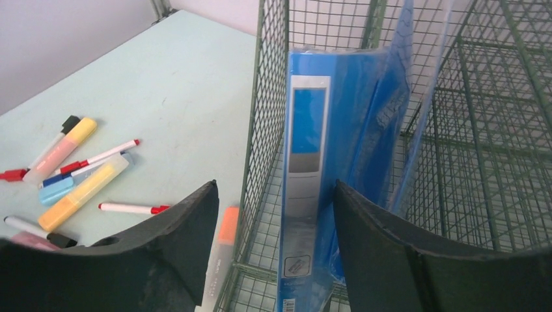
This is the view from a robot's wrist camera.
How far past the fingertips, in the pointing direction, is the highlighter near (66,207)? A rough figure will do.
0.08 m

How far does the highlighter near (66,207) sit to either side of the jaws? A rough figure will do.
left 0.26 m

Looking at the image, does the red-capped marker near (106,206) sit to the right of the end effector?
no

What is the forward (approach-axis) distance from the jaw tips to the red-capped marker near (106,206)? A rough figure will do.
0.09 m

